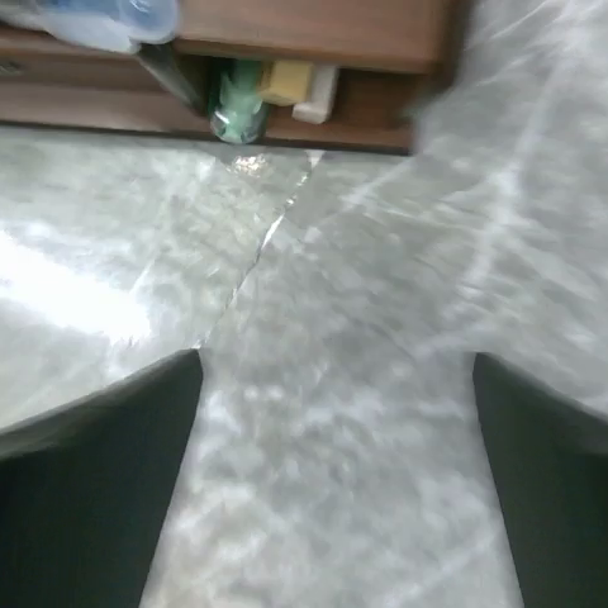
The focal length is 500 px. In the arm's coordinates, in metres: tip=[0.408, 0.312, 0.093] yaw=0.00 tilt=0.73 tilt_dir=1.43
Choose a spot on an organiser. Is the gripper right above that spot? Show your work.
Organiser: at (304, 31)
Going straight down, the gripper lands at: (320, 315)
Gap right in the picture ≈ -0.007 m
Gap up in the picture ≈ 0.090 m
Picture right, in the arm's axes = (cos(yaw), sin(yaw)) = (cos(0.00), sin(0.00)) = (1.000, 0.000)
Picture up, in the arm's axes = (-sin(yaw), cos(yaw)) = (0.000, 1.000)
Move = gap right × picture right + gap up × picture up = -0.007 × (1.000, 0.000) + 0.090 × (0.000, 1.000) = (-0.007, 0.090) m
New position = tip + move = (0.408, 0.312) + (-0.007, 0.090) = (0.401, 0.402) m
Length of the move = √((-0.007)² + 0.090²) = 0.090 m
Lined up (within 0.02 m)? 0.090 ≥ 0.02, so no
